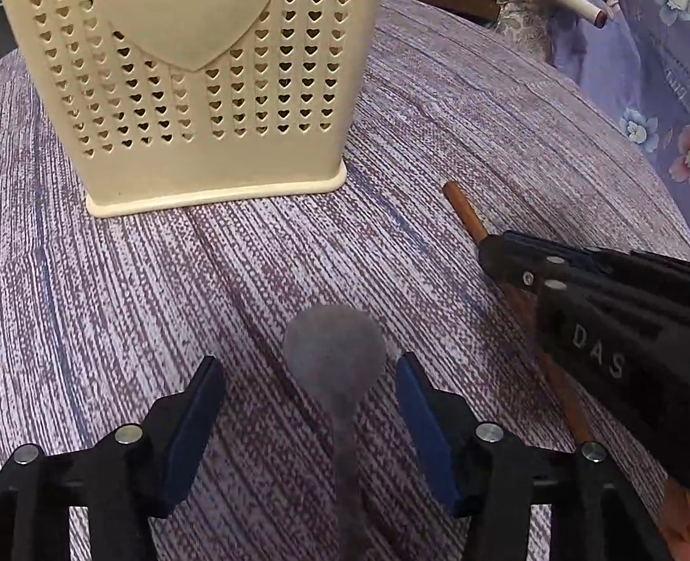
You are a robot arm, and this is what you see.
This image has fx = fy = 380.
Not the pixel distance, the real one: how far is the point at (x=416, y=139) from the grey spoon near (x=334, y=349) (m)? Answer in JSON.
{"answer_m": 0.144}

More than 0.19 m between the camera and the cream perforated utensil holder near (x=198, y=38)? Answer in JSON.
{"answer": false}

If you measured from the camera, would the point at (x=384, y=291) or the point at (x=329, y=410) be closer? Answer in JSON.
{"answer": "point at (x=329, y=410)"}

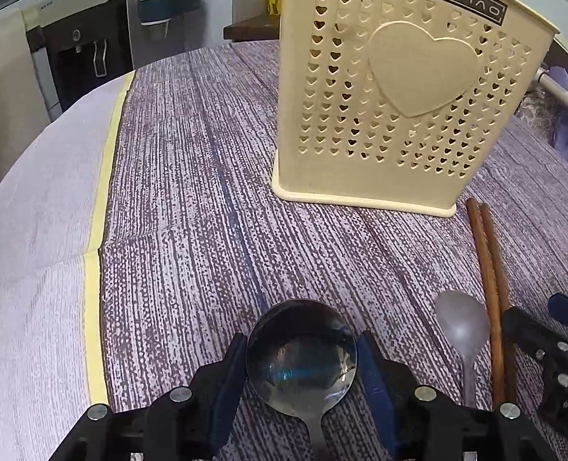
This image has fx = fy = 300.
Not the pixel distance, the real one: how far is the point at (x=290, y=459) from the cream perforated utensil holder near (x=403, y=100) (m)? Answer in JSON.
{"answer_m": 0.169}

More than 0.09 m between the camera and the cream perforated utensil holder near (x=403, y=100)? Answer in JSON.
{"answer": true}

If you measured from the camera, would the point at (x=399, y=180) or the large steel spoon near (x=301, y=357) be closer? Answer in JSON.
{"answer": "large steel spoon near (x=301, y=357)"}

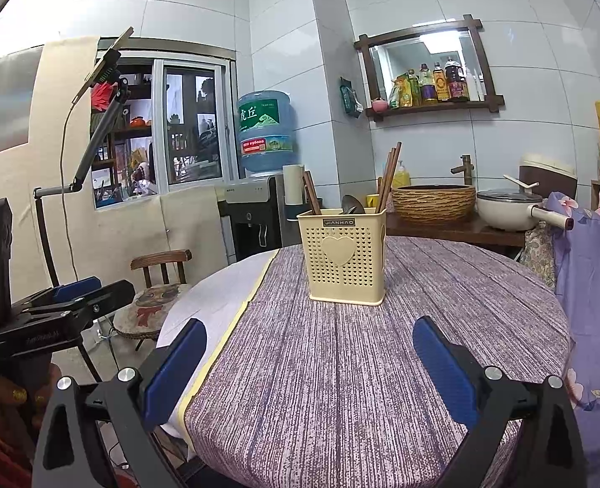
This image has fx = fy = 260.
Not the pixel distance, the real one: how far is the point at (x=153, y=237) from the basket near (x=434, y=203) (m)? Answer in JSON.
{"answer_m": 1.139}

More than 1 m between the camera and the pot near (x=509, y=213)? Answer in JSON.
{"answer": false}

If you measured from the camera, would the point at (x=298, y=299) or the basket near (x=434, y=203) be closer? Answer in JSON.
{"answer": "point at (x=298, y=299)"}

